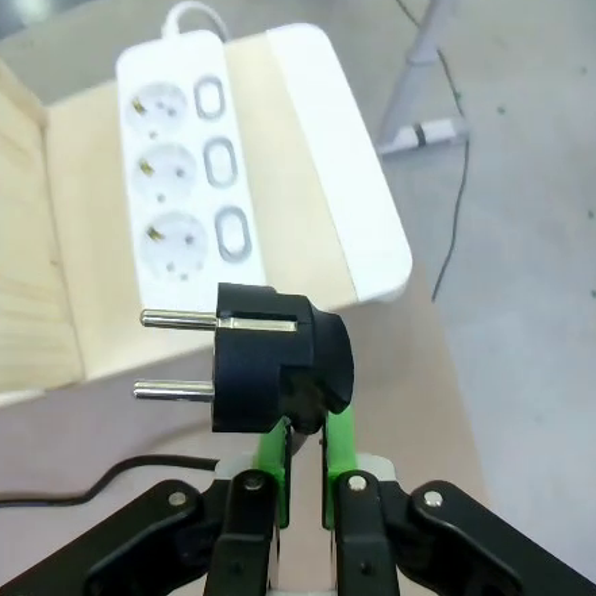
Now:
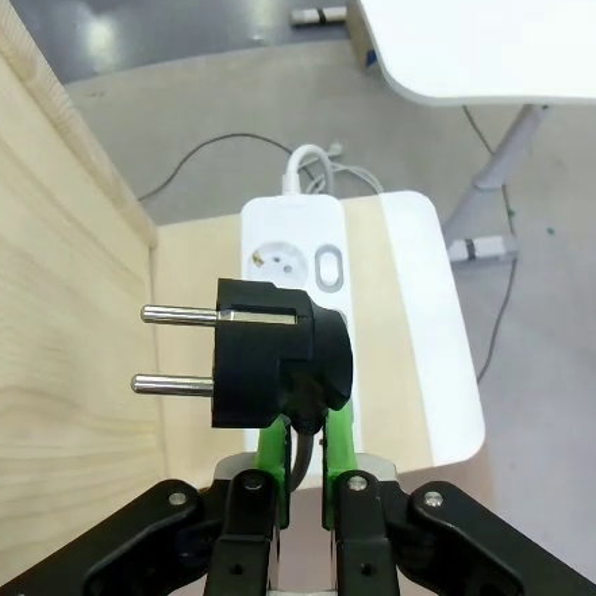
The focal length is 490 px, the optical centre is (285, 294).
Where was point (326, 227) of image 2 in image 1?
[204, 60]
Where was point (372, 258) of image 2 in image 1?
[264, 94]
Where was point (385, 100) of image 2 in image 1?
[315, 2]
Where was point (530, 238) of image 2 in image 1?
[480, 118]
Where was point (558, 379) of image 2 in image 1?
[528, 256]
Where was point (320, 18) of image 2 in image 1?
out of view
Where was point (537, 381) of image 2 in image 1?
[506, 261]
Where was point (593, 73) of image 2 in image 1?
out of view
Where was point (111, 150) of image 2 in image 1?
[46, 95]
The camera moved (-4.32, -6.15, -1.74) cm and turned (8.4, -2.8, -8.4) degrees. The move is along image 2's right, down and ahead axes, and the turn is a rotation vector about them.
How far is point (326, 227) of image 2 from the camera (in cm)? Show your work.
In image 1: (204, 60)
Lens distortion: too large to triangulate
Depth by eye ~ 30.5 cm
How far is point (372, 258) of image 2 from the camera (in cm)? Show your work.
In image 1: (264, 94)
Lens distortion: too large to triangulate
Depth by eye ~ 34.0 cm
